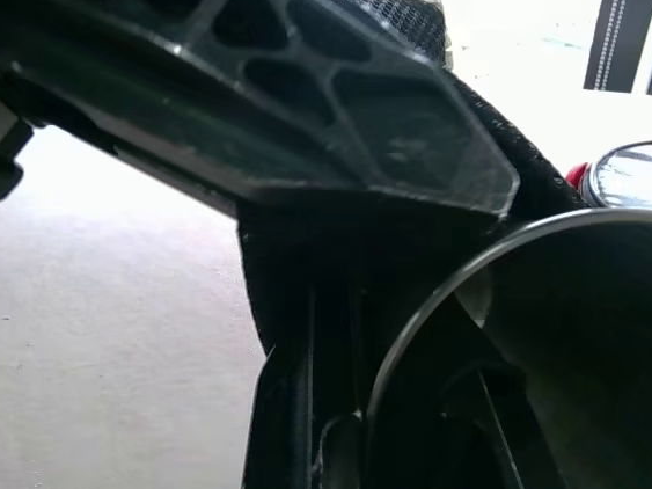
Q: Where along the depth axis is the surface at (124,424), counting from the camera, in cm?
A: 16 centimetres
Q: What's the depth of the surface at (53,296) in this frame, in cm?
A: 23 centimetres
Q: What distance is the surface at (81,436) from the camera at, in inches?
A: 6 inches
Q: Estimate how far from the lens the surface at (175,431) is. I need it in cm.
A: 15 centimetres
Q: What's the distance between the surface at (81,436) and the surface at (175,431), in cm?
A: 3 centimetres
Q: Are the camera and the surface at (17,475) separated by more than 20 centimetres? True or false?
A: false
